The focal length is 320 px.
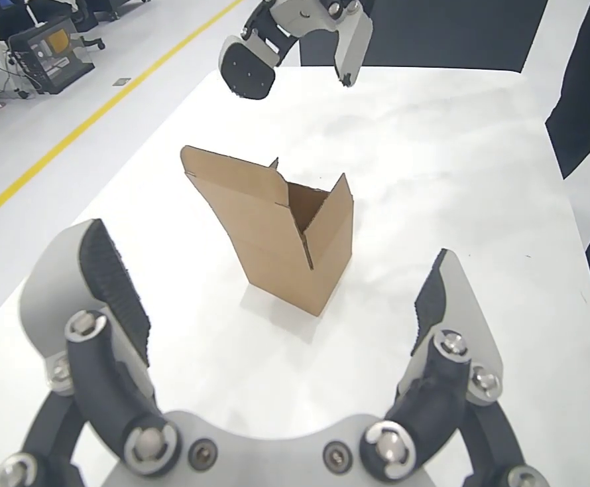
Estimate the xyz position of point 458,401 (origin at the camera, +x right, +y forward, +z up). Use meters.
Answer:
(0.038, 0.076, -0.037)

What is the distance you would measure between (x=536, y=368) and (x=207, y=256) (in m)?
0.32

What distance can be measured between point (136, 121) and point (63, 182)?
568 millimetres

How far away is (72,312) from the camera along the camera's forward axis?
0.259 feet

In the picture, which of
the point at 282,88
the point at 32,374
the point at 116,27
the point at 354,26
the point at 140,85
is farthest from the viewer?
the point at 116,27

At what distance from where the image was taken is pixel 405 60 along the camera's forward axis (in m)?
1.06

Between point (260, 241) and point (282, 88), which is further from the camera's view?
point (282, 88)

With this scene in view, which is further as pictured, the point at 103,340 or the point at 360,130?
the point at 360,130

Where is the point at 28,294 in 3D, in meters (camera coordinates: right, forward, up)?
(-0.072, 0.079, -0.014)

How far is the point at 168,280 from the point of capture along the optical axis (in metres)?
0.34

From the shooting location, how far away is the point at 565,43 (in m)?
2.06

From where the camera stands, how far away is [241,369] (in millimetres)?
280

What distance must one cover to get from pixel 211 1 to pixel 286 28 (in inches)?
154.96

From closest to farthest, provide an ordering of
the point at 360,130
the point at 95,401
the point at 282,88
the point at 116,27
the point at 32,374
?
1. the point at 95,401
2. the point at 32,374
3. the point at 360,130
4. the point at 282,88
5. the point at 116,27

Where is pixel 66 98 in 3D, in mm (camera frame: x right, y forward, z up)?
(-1678, 2123, 1067)

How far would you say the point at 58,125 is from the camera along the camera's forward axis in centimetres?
188.0

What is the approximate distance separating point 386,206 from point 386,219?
0.068ft

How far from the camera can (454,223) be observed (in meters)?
0.36

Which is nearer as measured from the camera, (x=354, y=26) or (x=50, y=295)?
(x=50, y=295)

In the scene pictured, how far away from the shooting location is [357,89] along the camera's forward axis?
0.54 metres

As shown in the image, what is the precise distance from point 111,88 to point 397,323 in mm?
2622

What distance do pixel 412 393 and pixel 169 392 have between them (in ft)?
0.84

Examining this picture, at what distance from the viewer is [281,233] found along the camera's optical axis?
20.7 cm
